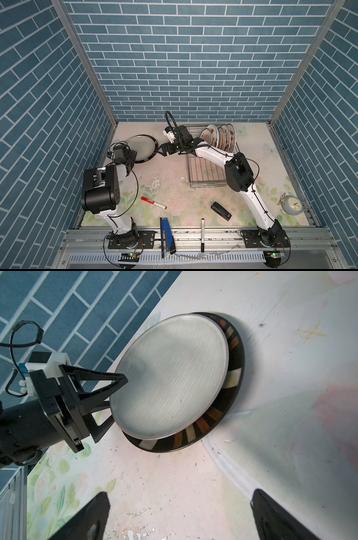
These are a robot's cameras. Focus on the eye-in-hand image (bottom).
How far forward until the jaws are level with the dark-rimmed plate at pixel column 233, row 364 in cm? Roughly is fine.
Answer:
14 centimeters.
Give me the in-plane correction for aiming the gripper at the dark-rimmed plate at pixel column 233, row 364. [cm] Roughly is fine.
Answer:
Right: 7 centimeters, up: 5 centimeters.
